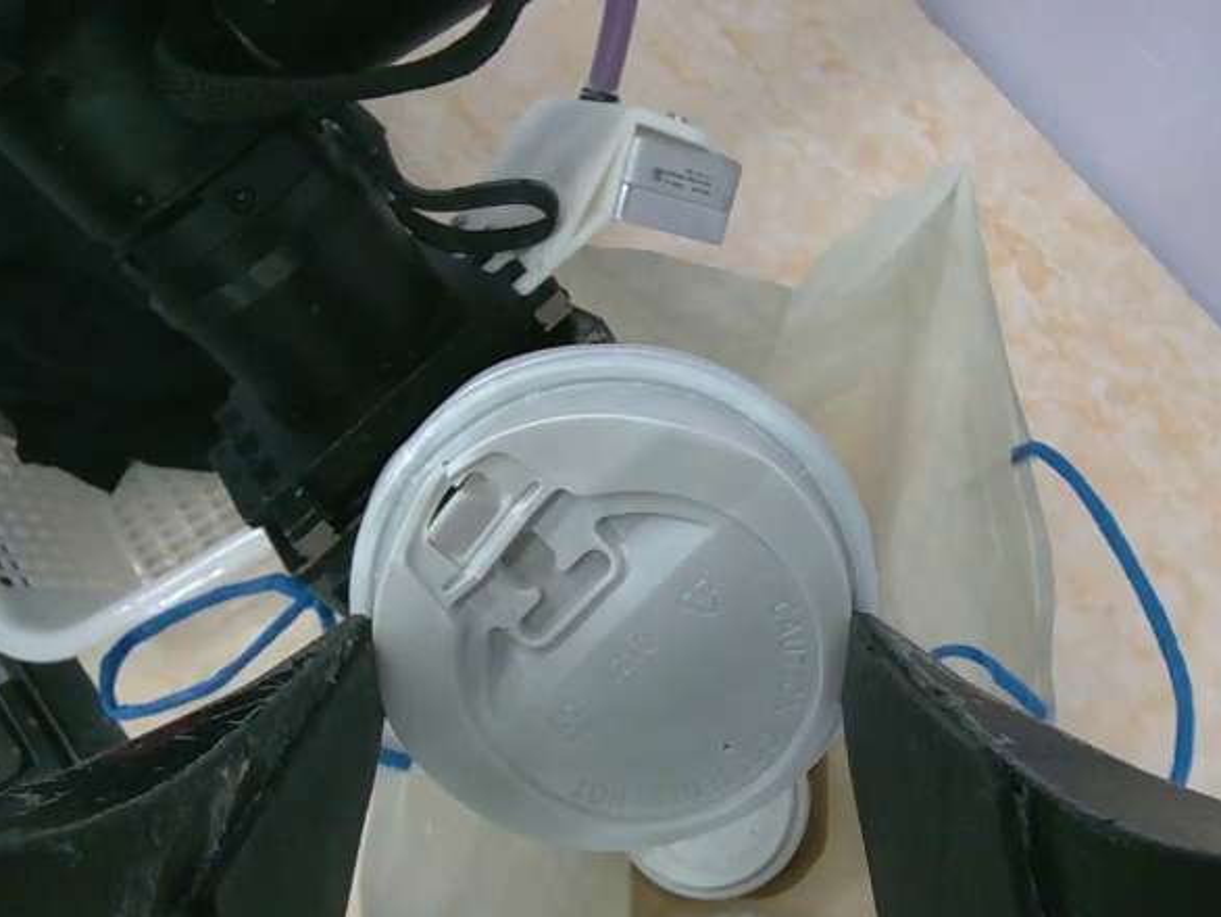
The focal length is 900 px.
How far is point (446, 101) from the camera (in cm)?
60.0
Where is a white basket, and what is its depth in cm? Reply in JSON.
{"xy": [61, 557], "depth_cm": 46.8}
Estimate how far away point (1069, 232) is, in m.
0.620
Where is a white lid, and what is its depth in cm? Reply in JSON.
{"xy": [613, 557], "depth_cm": 13.7}
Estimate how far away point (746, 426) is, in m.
0.135
